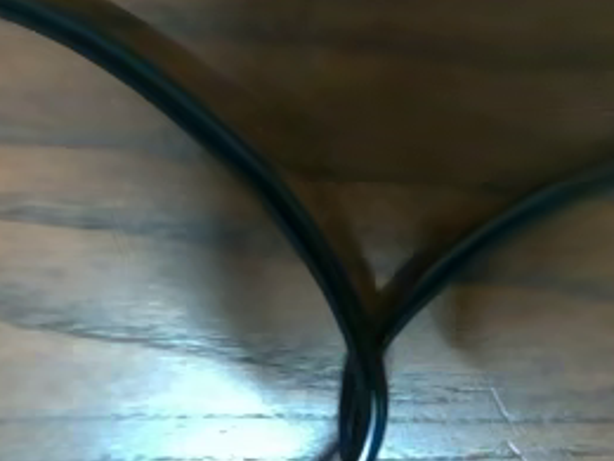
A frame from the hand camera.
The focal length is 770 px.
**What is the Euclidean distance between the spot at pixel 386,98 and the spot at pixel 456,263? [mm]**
27

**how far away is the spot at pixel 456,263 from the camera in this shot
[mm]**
117

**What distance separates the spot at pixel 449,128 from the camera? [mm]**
114

